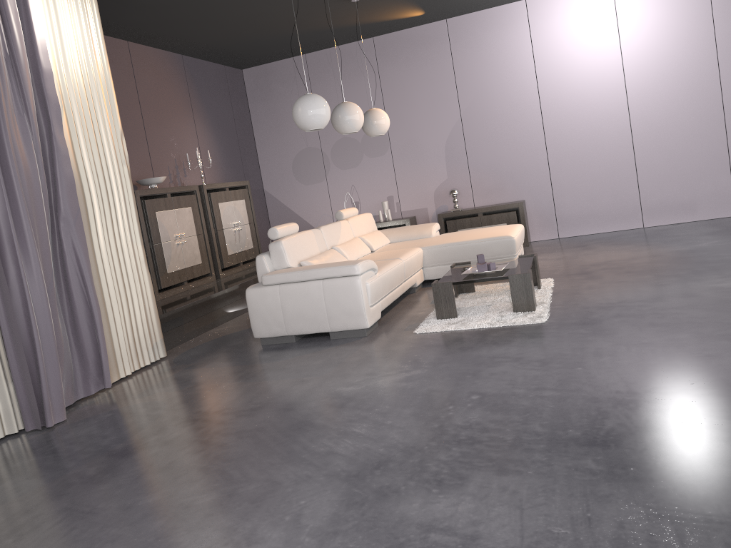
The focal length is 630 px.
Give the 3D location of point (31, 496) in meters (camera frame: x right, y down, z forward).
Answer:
(-1.40, 1.07, 2.65)

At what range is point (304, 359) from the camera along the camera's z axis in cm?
416

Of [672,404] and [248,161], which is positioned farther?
[248,161]

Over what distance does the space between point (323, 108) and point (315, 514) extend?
3428 millimetres

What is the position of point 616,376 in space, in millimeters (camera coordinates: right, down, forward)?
(1156, 616, 2912)

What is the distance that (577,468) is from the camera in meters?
2.13

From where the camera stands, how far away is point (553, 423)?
2515 millimetres

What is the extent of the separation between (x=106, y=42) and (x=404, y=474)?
18.9 feet

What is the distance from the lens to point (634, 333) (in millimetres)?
3521

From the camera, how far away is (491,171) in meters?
8.20

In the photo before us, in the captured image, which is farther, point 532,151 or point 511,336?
point 532,151

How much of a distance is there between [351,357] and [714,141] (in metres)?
5.66

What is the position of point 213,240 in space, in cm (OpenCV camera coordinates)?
(-171, -3, 711)

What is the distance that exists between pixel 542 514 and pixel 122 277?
3.54 meters

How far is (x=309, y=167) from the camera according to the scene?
8.97 meters

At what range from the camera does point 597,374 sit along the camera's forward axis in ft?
9.75

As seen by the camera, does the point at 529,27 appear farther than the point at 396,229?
Yes

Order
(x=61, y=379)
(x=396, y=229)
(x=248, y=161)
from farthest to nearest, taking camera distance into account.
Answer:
(x=248, y=161) → (x=396, y=229) → (x=61, y=379)

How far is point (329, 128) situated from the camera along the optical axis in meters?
8.80

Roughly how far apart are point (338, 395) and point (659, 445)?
63.3 inches

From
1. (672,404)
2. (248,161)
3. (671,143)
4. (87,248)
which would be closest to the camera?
(672,404)

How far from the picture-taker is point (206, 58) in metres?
8.11

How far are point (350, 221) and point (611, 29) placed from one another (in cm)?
404
